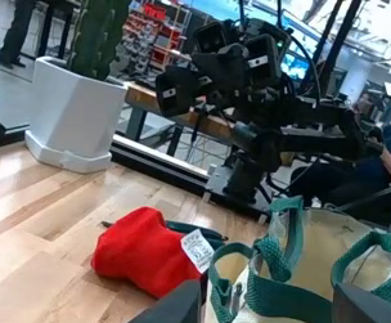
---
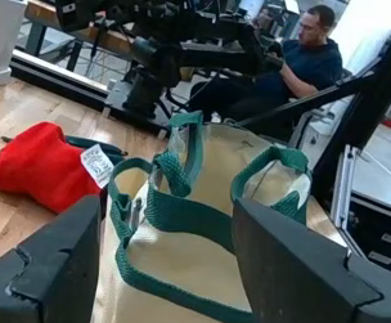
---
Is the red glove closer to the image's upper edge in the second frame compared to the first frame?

Yes.

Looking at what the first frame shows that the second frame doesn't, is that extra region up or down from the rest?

Up.

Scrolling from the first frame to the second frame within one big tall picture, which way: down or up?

Down.

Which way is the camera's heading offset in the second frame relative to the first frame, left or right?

Right.

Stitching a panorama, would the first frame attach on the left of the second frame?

Yes.

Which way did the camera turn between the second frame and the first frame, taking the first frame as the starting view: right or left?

Right.

